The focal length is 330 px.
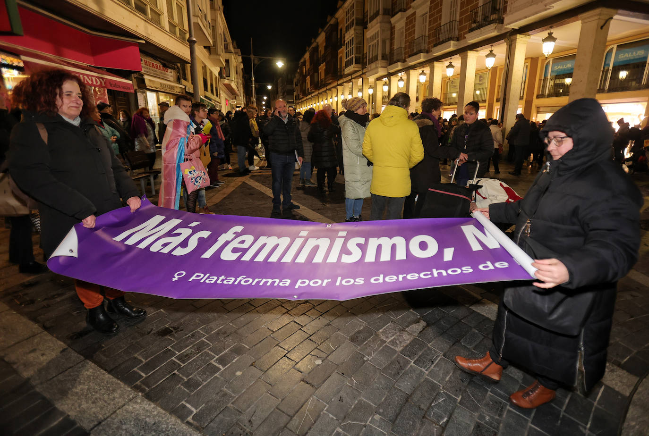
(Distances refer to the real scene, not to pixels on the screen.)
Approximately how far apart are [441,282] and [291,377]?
1.50 metres

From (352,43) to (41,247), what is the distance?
37472mm

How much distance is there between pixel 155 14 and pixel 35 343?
14166 millimetres

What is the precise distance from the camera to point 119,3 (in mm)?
9969

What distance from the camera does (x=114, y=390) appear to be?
246cm

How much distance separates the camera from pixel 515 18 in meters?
13.7

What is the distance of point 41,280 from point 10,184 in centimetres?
122

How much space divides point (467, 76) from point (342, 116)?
1454 centimetres

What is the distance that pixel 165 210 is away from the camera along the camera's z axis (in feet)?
9.40

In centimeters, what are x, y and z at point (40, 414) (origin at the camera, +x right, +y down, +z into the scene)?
(-192, 133, 226)

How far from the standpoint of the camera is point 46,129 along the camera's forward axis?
2.53 metres

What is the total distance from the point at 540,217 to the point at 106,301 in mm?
4053

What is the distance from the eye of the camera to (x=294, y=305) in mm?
3682

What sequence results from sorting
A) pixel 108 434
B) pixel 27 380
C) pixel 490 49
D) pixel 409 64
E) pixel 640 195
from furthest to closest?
pixel 409 64 > pixel 490 49 > pixel 27 380 > pixel 108 434 > pixel 640 195

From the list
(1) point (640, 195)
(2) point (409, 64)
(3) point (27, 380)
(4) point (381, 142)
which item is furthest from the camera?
(2) point (409, 64)

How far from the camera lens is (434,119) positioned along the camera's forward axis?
17.2ft

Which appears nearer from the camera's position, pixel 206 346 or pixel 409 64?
pixel 206 346

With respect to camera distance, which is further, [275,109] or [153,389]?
[275,109]

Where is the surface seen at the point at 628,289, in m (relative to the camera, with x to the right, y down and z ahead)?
(3.63, 0.85, 3.99)

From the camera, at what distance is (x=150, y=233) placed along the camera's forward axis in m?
2.47

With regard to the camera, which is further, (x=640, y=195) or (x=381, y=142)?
(x=381, y=142)

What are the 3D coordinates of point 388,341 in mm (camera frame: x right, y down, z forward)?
(576, 1124, 3029)

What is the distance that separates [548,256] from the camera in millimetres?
1833
